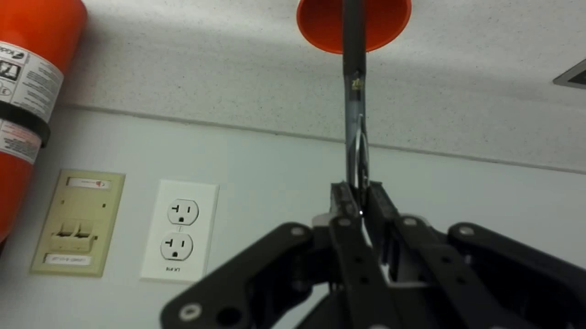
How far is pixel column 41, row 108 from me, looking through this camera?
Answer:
approx. 0.342 m
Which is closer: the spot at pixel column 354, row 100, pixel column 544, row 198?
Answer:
the spot at pixel column 354, row 100
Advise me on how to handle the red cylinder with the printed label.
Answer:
Hold it firmly and avoid dropping it.
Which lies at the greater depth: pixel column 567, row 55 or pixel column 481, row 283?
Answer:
pixel column 567, row 55
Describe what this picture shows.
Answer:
A black gripper is in front of a pale wall and a speckled surface, with an orange round container at the top, a white power outlet and a beige wall plate at the lower left, and a red labelled cylinder at the left edge.
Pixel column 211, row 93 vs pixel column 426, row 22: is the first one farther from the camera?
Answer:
yep
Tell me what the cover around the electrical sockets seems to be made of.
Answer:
Hard plastic.
